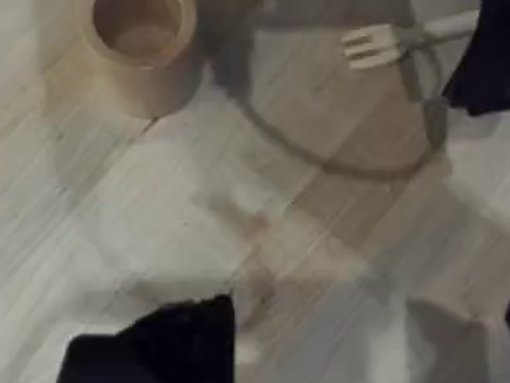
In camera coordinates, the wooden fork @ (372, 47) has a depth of 35.5 cm.
